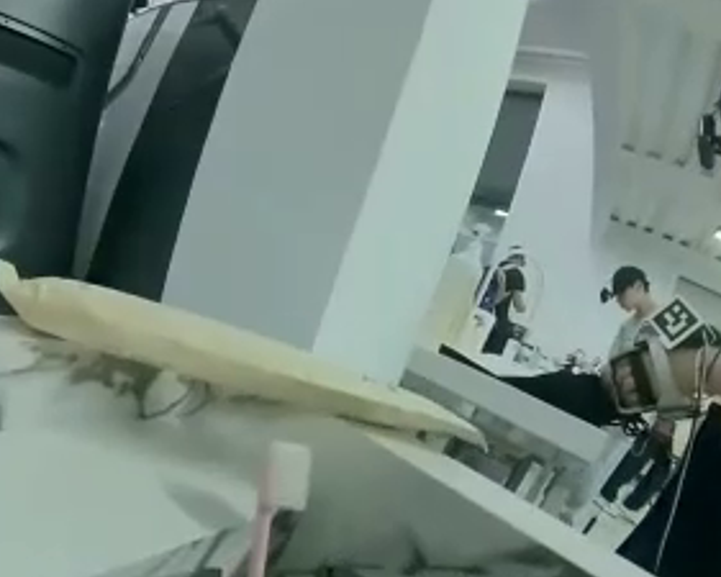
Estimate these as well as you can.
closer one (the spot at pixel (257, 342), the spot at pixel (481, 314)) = spot at pixel (257, 342)
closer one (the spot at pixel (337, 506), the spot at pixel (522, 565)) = spot at pixel (522, 565)
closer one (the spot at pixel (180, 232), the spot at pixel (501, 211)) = spot at pixel (180, 232)
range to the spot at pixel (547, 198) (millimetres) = 4460
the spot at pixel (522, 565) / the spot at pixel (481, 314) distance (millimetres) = 1060
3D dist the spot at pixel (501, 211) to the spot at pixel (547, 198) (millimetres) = 554
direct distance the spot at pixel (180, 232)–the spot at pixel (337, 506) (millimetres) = 385
